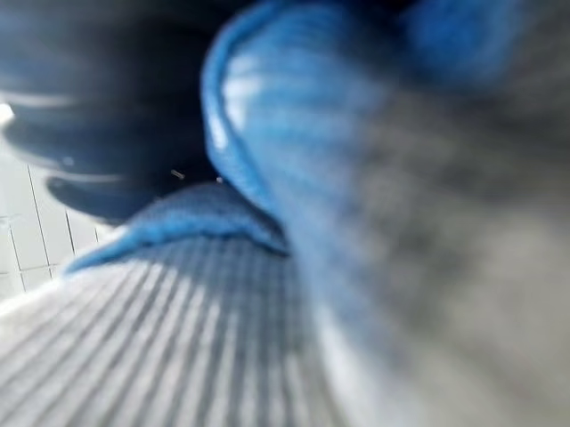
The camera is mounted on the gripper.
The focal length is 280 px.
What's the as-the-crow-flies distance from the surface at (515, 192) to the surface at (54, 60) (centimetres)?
10.3

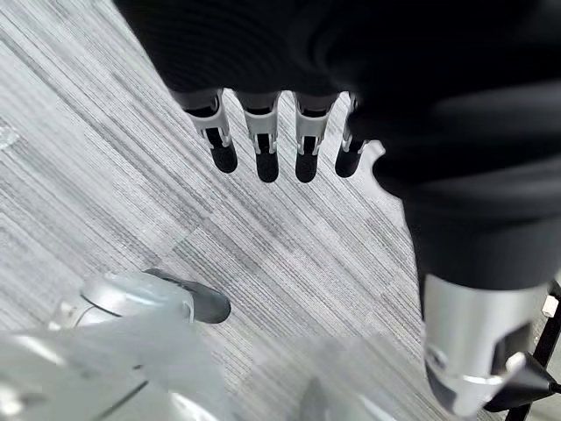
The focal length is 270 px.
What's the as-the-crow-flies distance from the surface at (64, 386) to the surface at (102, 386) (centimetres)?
2.1

